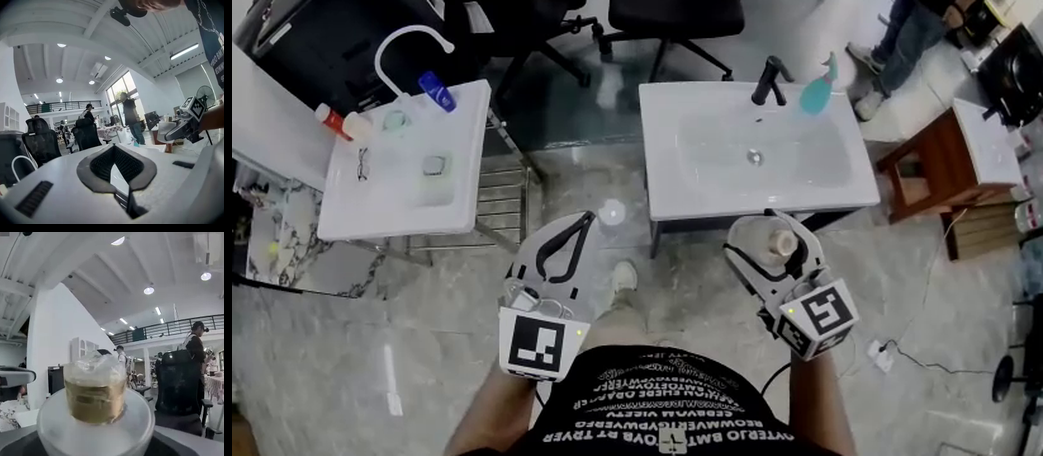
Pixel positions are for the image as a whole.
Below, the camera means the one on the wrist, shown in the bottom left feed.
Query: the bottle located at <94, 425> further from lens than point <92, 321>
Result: no
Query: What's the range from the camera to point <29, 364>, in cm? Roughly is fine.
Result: 125
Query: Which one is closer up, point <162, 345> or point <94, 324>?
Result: point <94, 324>
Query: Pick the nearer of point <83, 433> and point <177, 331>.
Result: point <83, 433>
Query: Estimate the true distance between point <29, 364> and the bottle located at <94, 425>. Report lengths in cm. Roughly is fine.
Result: 167
